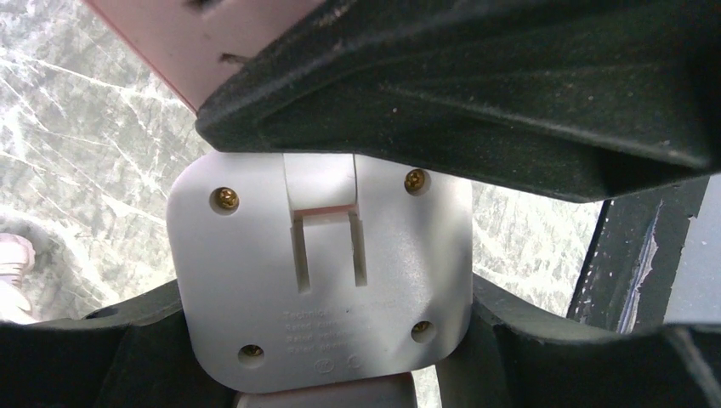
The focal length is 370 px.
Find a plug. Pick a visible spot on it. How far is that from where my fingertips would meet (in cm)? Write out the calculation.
Where the fingertips would meet: at (344, 249), depth ≈ 14.9 cm
Plug: at (255, 289), depth ≈ 7.9 cm
Ahead = object depth - fingertip depth = 7.9 - 14.9 = -7.0 cm
Right of the fingertips ≈ -1.6 cm
Down from the fingertips ≈ 0.0 cm
Total distance = √(ahead² + right² + down²) = √((-7.0)² + (-1.6)² + 0.0²) = 7.2 cm
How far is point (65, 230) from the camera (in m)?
0.262
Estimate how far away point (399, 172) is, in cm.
7.9
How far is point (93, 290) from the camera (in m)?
0.265
